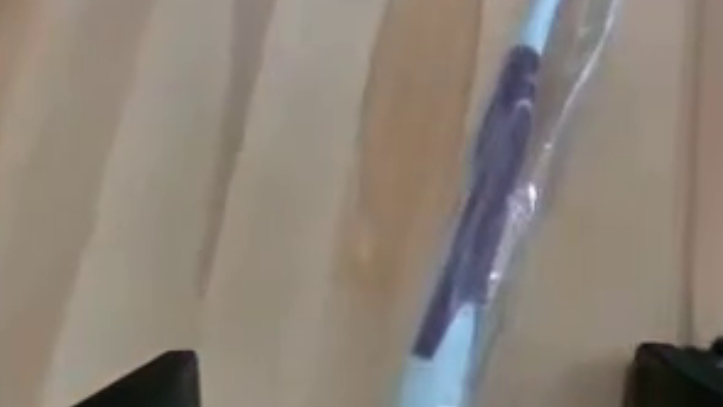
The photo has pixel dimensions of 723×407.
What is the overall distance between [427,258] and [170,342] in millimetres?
103

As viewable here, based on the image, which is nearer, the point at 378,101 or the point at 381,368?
the point at 381,368

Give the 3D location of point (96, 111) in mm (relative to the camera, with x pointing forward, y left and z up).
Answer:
(313, 103, 36)

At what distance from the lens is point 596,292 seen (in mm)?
316

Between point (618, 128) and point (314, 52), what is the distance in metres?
0.13

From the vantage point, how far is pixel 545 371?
303mm

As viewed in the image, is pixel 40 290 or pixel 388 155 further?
pixel 388 155

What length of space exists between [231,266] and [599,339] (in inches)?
5.75

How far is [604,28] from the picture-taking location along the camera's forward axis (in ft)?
1.17

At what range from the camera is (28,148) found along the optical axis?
1.000 feet

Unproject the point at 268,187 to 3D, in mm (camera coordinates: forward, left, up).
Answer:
(313, 36, 6)

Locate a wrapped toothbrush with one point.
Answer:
[466, 239]

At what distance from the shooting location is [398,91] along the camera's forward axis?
33.3 cm

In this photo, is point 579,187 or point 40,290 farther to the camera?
point 579,187

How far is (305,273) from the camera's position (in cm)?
30.4

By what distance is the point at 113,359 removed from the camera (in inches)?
11.21

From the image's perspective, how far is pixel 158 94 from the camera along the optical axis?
319mm

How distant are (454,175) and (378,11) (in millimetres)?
79
